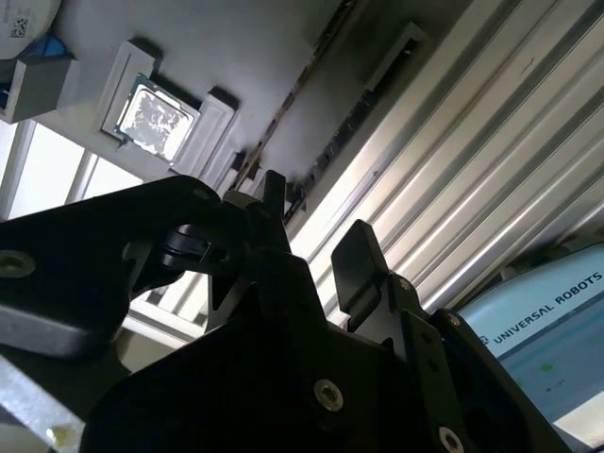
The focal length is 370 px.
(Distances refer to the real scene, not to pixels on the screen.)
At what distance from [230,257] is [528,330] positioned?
248mm

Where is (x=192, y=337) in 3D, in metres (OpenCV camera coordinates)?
(-0.091, 0.094, 0.312)

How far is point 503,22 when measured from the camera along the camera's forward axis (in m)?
0.20

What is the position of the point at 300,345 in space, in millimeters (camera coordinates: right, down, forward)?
(0, 23, 70)

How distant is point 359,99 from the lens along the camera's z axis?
8.27 inches

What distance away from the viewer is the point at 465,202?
9.82 inches

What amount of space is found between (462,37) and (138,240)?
0.662ft

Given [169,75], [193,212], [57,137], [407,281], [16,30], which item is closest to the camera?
[193,212]

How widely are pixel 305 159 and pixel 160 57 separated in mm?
97

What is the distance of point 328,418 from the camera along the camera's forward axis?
0.195ft

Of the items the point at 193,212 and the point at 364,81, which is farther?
the point at 364,81

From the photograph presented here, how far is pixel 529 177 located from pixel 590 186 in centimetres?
4.2

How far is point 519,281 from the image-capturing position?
24.6 centimetres

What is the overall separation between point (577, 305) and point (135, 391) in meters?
0.29

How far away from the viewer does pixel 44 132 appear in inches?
8.98

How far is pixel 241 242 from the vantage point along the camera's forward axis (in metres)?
0.10

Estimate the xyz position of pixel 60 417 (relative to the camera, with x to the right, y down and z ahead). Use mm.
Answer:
(-38, 30, 58)

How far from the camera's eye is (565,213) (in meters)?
0.25

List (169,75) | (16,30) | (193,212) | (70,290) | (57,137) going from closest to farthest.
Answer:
(70,290)
(193,212)
(16,30)
(169,75)
(57,137)

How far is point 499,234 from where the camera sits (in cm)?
26.1

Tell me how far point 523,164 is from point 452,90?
2.77 inches

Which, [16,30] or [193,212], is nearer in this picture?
[193,212]

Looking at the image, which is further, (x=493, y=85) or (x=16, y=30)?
(x=493, y=85)
